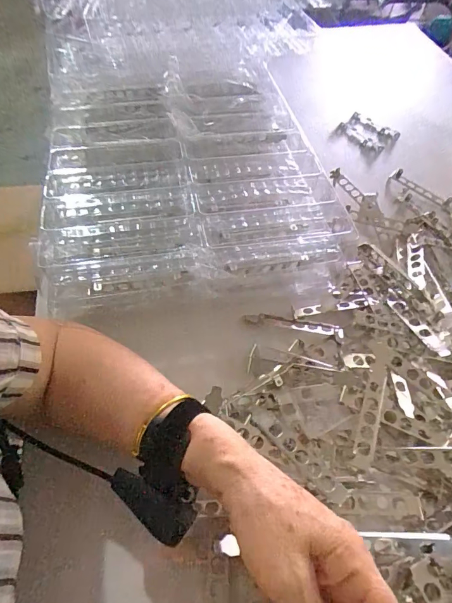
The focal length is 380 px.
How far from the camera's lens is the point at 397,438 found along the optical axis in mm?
378

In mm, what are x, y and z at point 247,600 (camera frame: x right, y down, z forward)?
(17, 245, 313)

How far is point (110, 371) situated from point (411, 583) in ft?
0.993

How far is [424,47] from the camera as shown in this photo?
3.560ft

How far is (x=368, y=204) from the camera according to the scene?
0.606 m

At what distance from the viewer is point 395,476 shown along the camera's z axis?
375 mm

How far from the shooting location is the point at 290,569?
216 mm

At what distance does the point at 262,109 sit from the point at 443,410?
0.472 metres

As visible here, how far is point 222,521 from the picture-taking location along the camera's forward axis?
34.0cm

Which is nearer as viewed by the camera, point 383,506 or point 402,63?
point 383,506

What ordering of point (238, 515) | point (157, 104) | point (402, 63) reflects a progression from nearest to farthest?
point (238, 515) → point (157, 104) → point (402, 63)

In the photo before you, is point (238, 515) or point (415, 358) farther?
point (415, 358)

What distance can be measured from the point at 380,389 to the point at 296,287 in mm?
152

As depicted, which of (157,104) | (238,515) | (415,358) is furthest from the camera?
(157,104)

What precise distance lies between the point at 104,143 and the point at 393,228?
0.432 m

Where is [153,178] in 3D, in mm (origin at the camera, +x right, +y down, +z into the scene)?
(-97, -163, 509)

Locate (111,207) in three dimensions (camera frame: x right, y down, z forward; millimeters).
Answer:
(-140, -115, 467)

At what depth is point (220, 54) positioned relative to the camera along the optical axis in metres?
0.888

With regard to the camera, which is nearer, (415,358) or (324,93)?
(415,358)

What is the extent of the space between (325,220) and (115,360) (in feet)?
0.980

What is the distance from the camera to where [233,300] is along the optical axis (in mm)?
466

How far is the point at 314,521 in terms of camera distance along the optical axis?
0.767 ft

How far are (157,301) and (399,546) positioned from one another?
0.336 m
